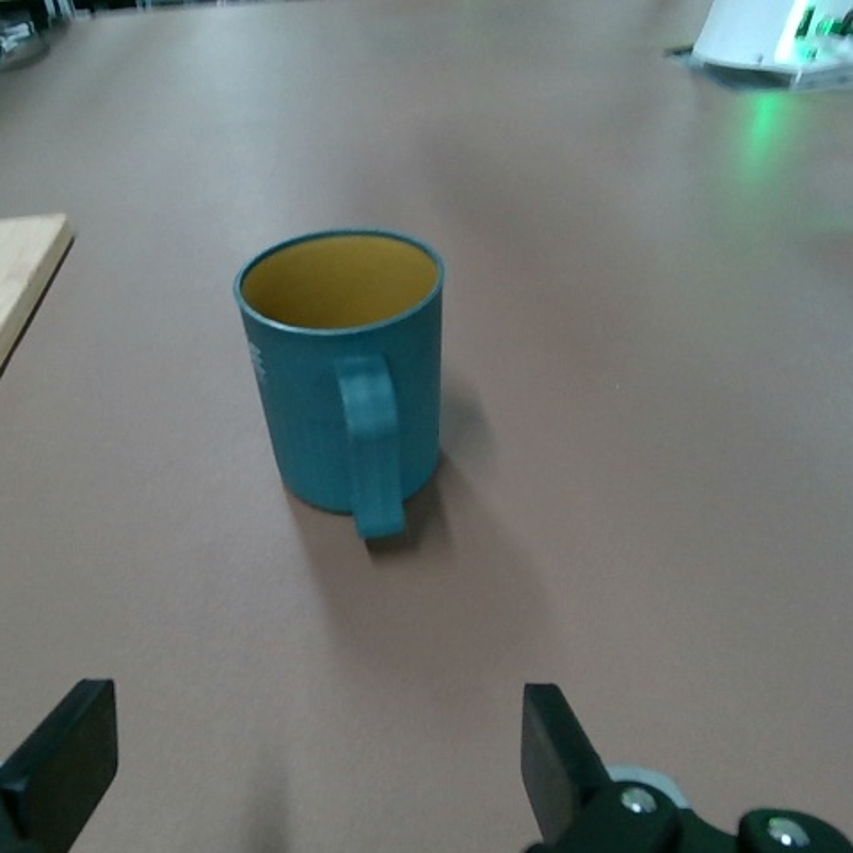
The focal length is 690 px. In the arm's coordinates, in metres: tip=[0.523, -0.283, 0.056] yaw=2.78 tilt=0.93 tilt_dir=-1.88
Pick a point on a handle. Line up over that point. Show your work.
Handle: at (363, 374)
Where the gripper would land: (351, 801)
Gap right in the image ≈ 0.011 m
Gap up in the image ≈ 0.109 m
Image right, in the arm's axes = (cos(yaw), sin(yaw)) = (cos(2.78), sin(2.78)) = (-0.935, 0.354)
Image up, in the arm's axes = (-sin(yaw), cos(yaw)) = (-0.354, -0.935)
Move = gap right × image right + gap up × image up = 0.011 × (-0.935, 0.354) + 0.109 × (-0.354, -0.935) = (-0.049, -0.098) m
New position = tip + move = (0.523, -0.283) + (-0.049, -0.098) = (0.474, -0.381) m
Length of the move = √((-0.049)² + (-0.098)²) = 0.110 m
Already lined up (within 0.02 m)? 0.110 ≥ 0.02, so no
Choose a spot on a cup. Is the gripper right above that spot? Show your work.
Cup: at (338, 306)
Where the gripper would land: (351, 801)
Gap right in the image ≈ -0.001 m
Gap up in the image ≈ 0.188 m
Image right, in the arm's axes = (cos(yaw), sin(yaw)) = (cos(2.78), sin(2.78)) = (-0.935, 0.354)
Image up, in the arm's axes = (-sin(yaw), cos(yaw)) = (-0.354, -0.935)
Move = gap right × image right + gap up × image up = -0.001 × (-0.935, 0.354) + 0.188 × (-0.354, -0.935) = (-0.066, -0.176) m
New position = tip + move = (0.523, -0.283) + (-0.066, -0.176) = (0.457, -0.459) m
Length of the move = √((-0.066)² + (-0.176)²) = 0.188 m
Lined up (within 0.02 m)? 0.188 ≥ 0.02, so no
